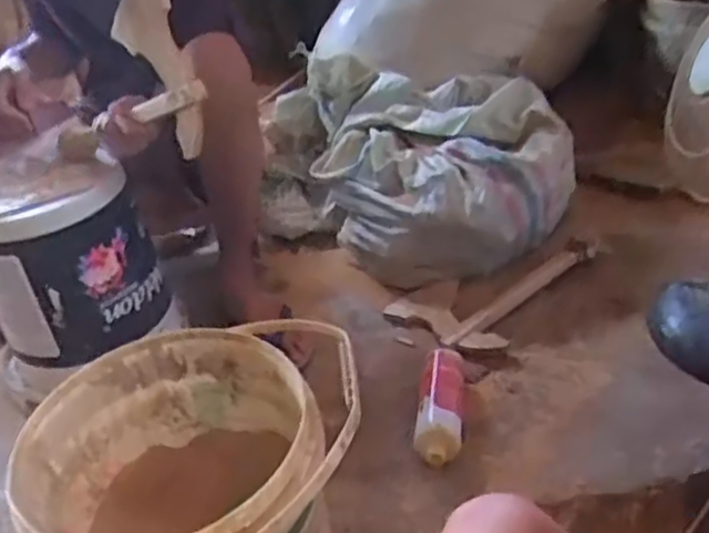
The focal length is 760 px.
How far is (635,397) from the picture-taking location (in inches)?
50.94

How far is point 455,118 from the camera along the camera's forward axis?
1449 millimetres

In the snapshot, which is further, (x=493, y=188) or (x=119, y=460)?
(x=493, y=188)

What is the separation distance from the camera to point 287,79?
216.3 centimetres

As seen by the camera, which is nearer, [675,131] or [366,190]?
[675,131]

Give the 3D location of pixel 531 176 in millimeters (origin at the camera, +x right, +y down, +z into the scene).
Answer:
(319, -162, 1378)

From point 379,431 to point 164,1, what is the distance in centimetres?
70.2

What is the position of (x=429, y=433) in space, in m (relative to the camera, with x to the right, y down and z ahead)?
(0.104, 0.233, 1.064)

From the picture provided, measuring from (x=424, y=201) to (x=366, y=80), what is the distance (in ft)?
1.159

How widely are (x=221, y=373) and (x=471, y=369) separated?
0.456m

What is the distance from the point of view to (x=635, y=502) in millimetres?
1007

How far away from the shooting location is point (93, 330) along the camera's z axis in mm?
1223

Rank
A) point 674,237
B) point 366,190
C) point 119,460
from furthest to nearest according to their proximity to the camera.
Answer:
point 674,237 → point 366,190 → point 119,460

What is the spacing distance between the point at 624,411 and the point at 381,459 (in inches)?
16.75

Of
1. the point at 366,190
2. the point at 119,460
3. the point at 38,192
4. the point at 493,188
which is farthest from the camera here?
the point at 366,190

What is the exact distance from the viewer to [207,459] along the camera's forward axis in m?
0.926

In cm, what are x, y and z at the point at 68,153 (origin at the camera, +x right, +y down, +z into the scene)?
(-45.6, -18.0, 121.8)

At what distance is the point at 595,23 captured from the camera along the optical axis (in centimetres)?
169.5

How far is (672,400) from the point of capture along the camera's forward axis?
1230 mm

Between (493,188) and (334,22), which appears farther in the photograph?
(334,22)

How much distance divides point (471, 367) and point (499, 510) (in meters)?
0.702

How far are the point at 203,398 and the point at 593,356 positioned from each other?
0.699 meters

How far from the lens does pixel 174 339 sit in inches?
34.31
